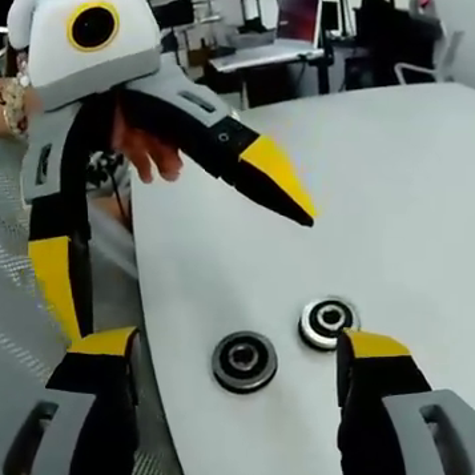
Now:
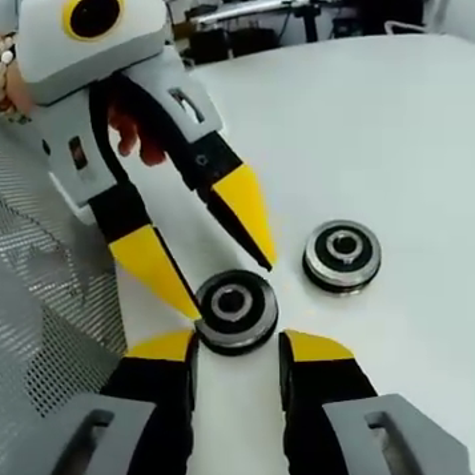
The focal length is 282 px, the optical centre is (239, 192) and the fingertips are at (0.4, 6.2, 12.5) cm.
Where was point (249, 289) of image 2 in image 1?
[257, 348]
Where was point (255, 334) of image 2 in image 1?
[259, 379]
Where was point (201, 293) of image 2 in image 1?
[220, 347]
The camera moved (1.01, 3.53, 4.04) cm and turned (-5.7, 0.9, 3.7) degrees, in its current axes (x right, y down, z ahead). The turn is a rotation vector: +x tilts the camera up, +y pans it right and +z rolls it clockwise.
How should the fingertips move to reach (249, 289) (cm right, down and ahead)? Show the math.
In image 1: (257, 348)
Lens distortion: too large to triangulate
Depth by eye ~ 13.2 cm
Right of the camera ~ 0.5 cm
Down from the camera ~ 4.7 cm
Offset = (right, down, depth) - fingertips = (0.5, 4.7, 13.2) - (0.4, 6.2, 12.5) = (0.1, -1.5, 0.7) cm
Is that point where the fingertips would close? maybe
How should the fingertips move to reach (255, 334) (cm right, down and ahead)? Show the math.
In image 1: (259, 379)
Lens distortion: too large to triangulate
Depth by eye ~ 11.5 cm
Right of the camera ~ 0.7 cm
Down from the camera ~ 6.3 cm
Offset = (right, down, depth) - fingertips = (0.7, 6.3, 11.5) - (0.4, 6.2, 12.5) = (0.3, 0.1, -1.0) cm
Is that point where the fingertips would close? yes
